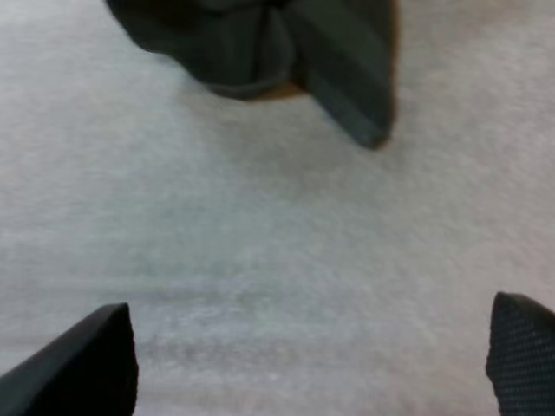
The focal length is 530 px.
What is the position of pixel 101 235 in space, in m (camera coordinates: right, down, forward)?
(-0.162, 0.017, 0.471)

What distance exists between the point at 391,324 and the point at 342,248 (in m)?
0.070

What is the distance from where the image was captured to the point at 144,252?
452 millimetres

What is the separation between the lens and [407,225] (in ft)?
1.341

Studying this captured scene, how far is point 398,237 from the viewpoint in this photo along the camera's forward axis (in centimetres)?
40.6

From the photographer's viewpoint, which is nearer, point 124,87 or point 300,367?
point 300,367

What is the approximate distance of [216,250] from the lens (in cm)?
43.7

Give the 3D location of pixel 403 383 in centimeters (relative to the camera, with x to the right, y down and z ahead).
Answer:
(8.0, 11.2, 35.6)

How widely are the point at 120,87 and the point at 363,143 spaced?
26.9 cm

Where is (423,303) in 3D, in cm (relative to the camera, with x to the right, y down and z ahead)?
(10.0, 6.2, 37.8)

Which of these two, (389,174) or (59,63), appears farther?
(59,63)

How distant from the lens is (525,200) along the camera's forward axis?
397 mm

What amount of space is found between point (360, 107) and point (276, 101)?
0.084m

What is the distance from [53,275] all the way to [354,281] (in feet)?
0.858

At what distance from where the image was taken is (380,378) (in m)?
0.361

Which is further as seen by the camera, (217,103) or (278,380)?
(217,103)

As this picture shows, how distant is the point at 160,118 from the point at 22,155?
0.149 metres

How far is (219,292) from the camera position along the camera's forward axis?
41.8 centimetres

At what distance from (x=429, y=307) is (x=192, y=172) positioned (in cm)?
23.8

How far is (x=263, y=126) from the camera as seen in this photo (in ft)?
1.596

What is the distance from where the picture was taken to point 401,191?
0.424 metres
